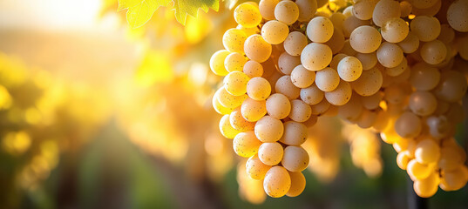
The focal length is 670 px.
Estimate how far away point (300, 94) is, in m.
0.356
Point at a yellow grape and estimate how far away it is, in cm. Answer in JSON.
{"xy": [277, 182], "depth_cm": 33.7}
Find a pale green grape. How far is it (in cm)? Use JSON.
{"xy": [316, 57], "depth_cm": 33.8}
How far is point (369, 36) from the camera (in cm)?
34.5
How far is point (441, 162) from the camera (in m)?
0.412
